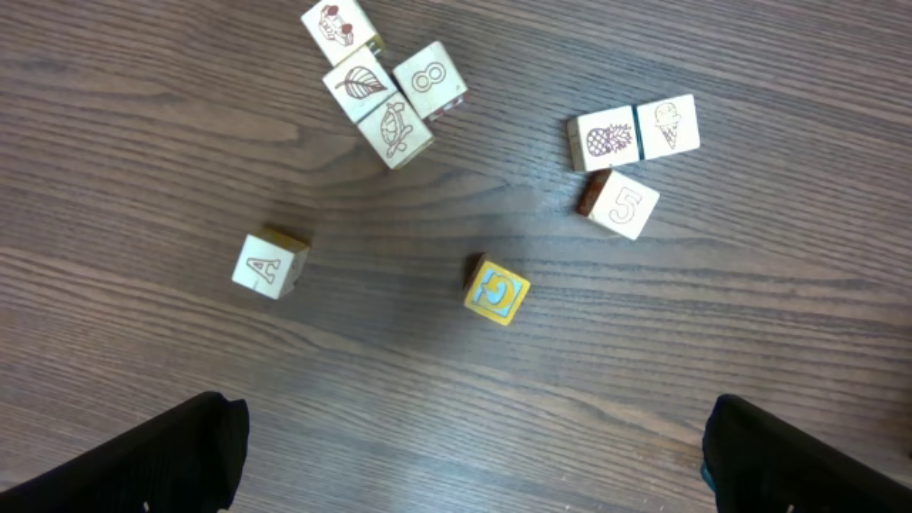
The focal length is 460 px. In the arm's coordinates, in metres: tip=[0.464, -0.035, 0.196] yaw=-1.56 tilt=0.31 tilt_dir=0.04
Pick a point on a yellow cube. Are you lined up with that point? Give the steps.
Yellow cube: at (499, 287)
Where the gripper would land: (459, 264)
Gap right in the picture ≈ 0.023 m
Gap up in the picture ≈ -0.008 m
Picture right, in the arm's axes = (cos(yaw), sin(yaw)) = (cos(-1.56), sin(-1.56)) = (0.011, -1.000)
Picture up, in the arm's axes = (-sin(yaw), cos(yaw)) = (1.000, 0.011)
Move = gap right × picture right + gap up × picture up = 0.023 × (0.011, -1.000) + (-0.008) × (1.000, 0.011) = (-0.008, -0.023) m
Target = tip + move = (0.464, -0.035) + (-0.008, -0.023) = (0.456, -0.058) m
Distance to move = √((-0.008)² + (-0.023)²) = 0.024 m
Lined up (within 0.02 m)? 0.024 ≥ 0.02, so no
